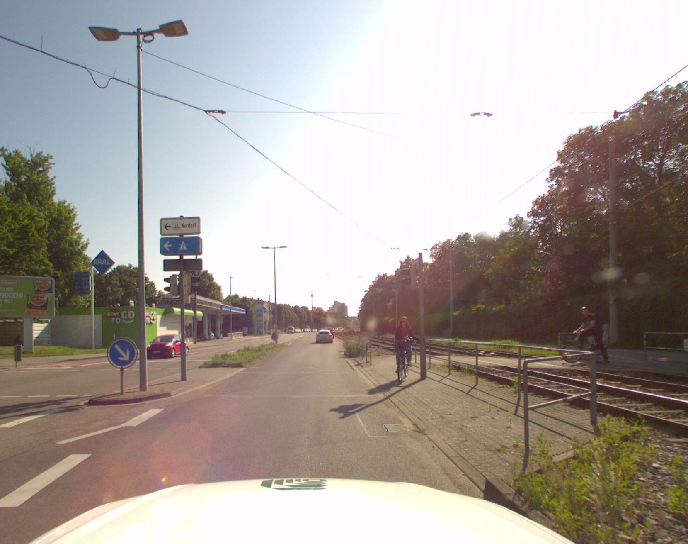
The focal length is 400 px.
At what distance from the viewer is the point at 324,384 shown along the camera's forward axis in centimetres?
1076

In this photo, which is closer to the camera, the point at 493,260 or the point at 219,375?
the point at 219,375

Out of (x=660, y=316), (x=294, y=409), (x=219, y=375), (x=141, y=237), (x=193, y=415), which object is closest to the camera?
(x=193, y=415)

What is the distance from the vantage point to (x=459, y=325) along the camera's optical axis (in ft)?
149

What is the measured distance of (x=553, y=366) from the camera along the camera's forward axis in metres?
13.9

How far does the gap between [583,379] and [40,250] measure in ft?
108

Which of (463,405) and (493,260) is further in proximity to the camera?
(493,260)

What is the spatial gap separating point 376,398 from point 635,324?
18541mm

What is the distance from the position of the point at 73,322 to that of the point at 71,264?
47.0ft

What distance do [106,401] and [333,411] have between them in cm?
474

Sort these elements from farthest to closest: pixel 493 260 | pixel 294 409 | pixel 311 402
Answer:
pixel 493 260 → pixel 311 402 → pixel 294 409

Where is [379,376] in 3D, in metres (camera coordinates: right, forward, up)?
(1.02, 12.13, -3.14)

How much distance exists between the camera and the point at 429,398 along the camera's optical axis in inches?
326

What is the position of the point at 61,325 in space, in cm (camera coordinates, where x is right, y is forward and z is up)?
(-2546, 3270, -458)

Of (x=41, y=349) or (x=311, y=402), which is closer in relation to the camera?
(x=311, y=402)

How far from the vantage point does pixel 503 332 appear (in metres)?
35.5

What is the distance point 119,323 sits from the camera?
108 feet

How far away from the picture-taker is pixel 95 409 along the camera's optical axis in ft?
22.7

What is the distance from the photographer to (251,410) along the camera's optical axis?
7.05 meters

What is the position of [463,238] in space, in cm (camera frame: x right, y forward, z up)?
(1826, 6824, 481)

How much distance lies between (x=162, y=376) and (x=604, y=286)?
82.8 feet

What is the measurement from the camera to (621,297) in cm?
2247

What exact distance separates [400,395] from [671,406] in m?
4.80
